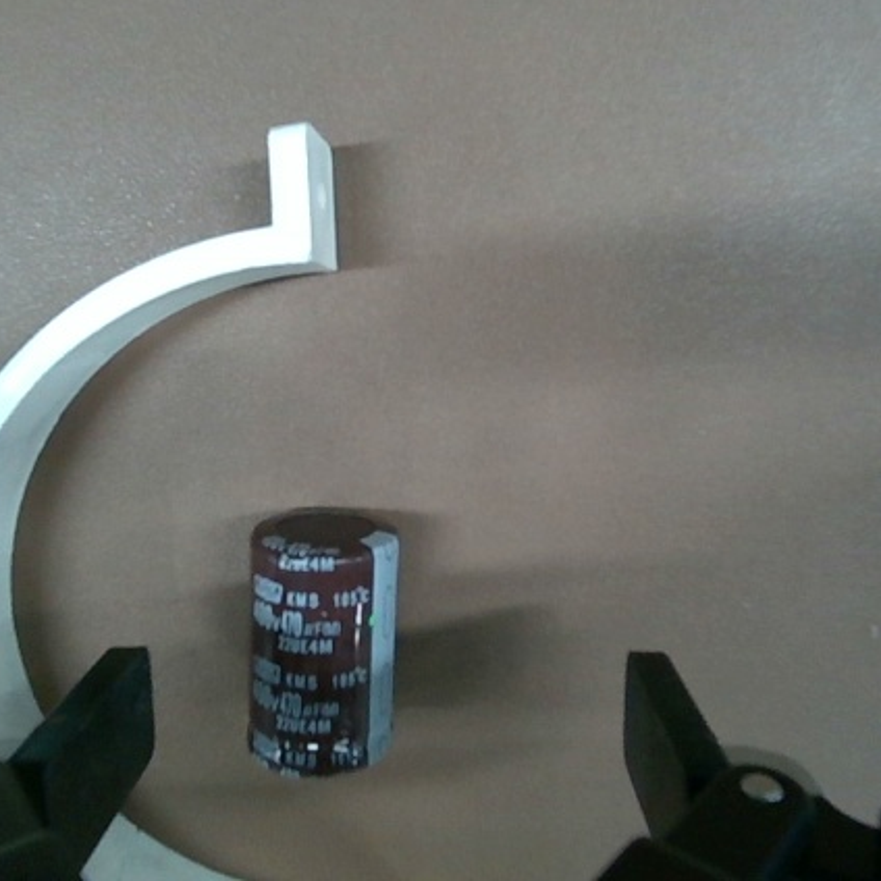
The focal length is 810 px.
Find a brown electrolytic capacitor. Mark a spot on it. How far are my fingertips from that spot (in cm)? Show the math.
Where the fingertips would meet: pixel (388, 695), depth ≈ 16.4 cm
Brown electrolytic capacitor: pixel (323, 564), depth ≈ 14.9 cm
Ahead = object depth - fingertip depth = 14.9 - 16.4 = -1.5 cm
Right of the fingertips ≈ -1.1 cm
Down from the fingertips ≈ -3.0 cm
Straight-line distance = √(ahead² + right² + down²) = √((-1.5)² + (-1.1)² + (-3.0)²) = 3.5 cm
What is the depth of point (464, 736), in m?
0.184
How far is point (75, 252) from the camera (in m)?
0.169
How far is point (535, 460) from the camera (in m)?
0.174
